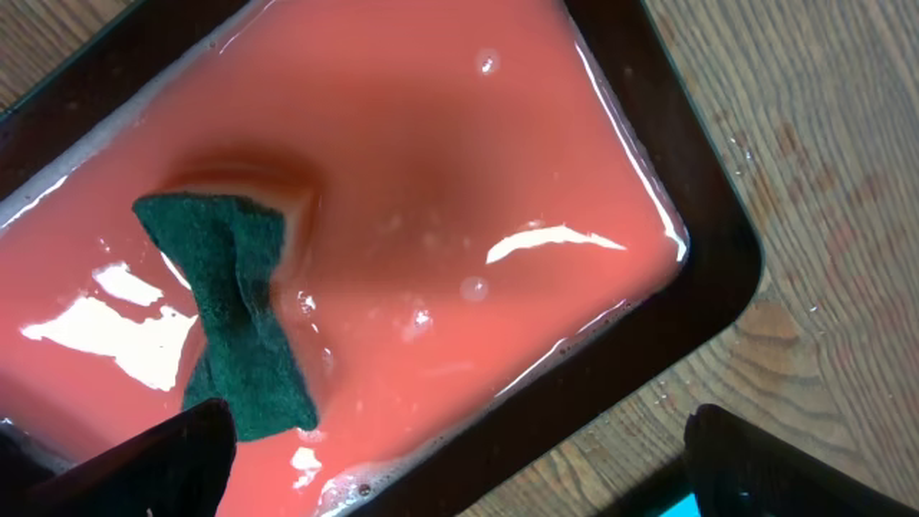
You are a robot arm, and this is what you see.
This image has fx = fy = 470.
| the sponge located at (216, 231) from fingertips, gripper axes | left by 7 centimetres; up by 2 centimetres; forward by 6 centimetres |
